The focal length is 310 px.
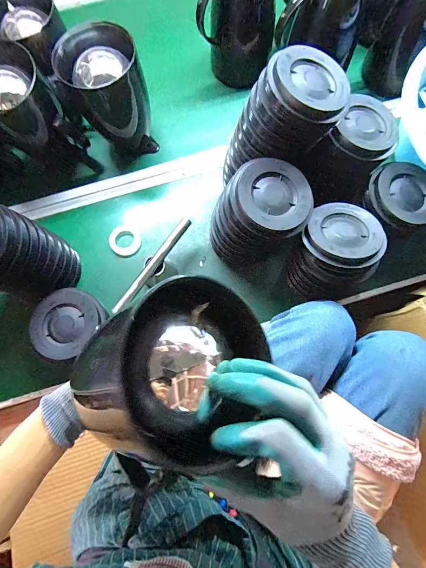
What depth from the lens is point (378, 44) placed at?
610 millimetres

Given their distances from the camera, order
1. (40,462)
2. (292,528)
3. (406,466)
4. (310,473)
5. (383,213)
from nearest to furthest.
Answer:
(310,473)
(292,528)
(40,462)
(406,466)
(383,213)

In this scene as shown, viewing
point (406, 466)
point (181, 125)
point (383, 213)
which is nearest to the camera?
point (406, 466)

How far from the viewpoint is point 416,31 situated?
0.556m

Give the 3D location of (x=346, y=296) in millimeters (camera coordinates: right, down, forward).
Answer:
(240, 23, 547)

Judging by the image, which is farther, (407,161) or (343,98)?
(407,161)

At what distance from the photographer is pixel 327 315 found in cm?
44.0

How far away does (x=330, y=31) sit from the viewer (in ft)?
1.765

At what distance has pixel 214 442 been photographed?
0.213 meters

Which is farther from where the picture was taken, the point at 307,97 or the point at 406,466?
the point at 307,97

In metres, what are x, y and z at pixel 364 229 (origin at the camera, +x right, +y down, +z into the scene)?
(0.226, -0.081, 0.456)

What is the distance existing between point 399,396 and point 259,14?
0.679m

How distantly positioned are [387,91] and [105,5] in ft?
2.218

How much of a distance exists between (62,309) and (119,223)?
19.3 centimetres

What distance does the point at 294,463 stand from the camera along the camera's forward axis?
19.2cm

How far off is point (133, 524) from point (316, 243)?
1.402ft

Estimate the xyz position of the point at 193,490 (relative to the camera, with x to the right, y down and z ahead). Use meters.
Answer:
(-0.025, 0.262, 0.388)

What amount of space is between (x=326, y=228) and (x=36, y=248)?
17.26 inches

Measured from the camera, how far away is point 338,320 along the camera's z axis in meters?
0.443

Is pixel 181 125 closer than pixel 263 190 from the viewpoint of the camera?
No

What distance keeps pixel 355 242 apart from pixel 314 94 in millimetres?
209

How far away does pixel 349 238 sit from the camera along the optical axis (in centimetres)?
45.2

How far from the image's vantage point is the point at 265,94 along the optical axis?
1.397ft
